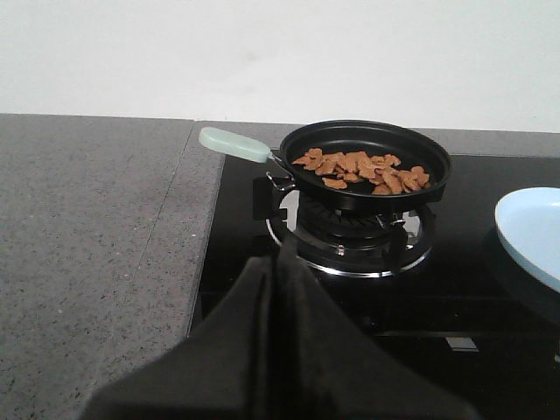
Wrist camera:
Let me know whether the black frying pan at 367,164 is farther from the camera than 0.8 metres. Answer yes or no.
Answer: No.
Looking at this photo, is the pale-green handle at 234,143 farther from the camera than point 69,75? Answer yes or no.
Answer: No.
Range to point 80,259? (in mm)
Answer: 410 millimetres.
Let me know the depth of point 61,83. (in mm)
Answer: That's 655 millimetres.
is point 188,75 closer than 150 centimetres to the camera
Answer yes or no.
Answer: Yes.
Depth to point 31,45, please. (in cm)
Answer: Roughly 62.2 centimetres from the viewpoint.
